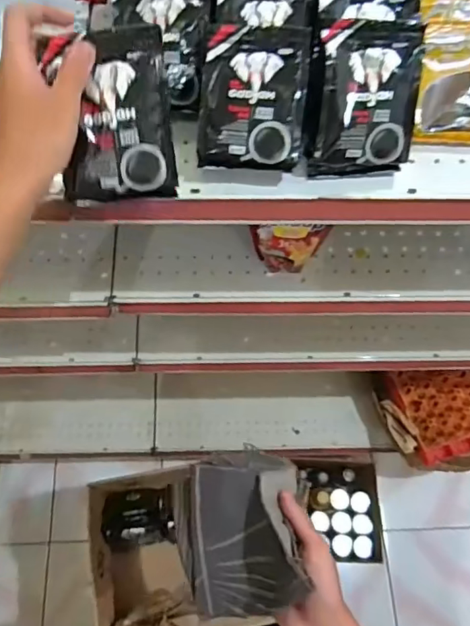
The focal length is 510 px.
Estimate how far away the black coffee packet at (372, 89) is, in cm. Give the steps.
Edges: (365, 20), (365, 175)
Physical size ≈ 14.1 cm
Size in the image = 175 - 20 = 155 px
Depth = focal length × physical size / size in the image = 510 × 14.1 / 155 = 46.4 cm
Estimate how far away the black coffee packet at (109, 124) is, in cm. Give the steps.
Edges: (99, 29), (121, 199)
Physical size ≈ 13.3 cm
Size in the image = √((121 - 99)² + (199 - 29)²) = 171 px
Depth = focal length × physical size / size in the image = 510 × 13.3 / 171 = 39.7 cm
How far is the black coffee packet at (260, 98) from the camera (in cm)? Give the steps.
Edges: (257, 26), (257, 170)
Physical size ≈ 13.0 cm
Size in the image = 170 - 26 = 144 px
Depth = focal length × physical size / size in the image = 510 × 13.0 / 144 = 46.0 cm
